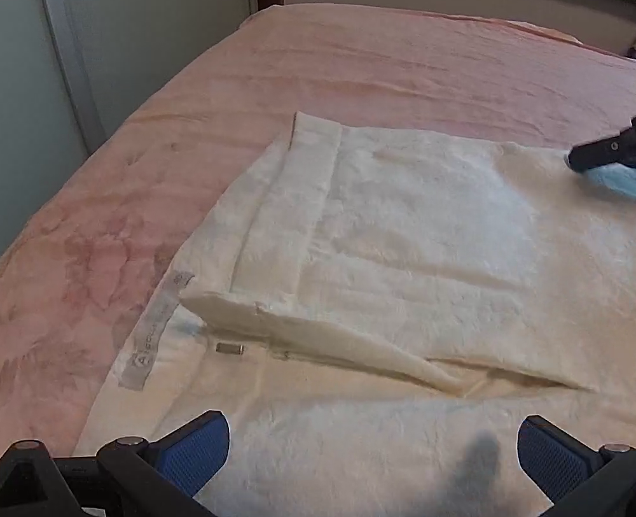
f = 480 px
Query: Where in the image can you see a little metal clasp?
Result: column 229, row 349
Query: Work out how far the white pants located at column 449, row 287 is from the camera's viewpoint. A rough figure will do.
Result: 23 cm
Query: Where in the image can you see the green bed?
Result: not in frame
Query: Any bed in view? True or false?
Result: true
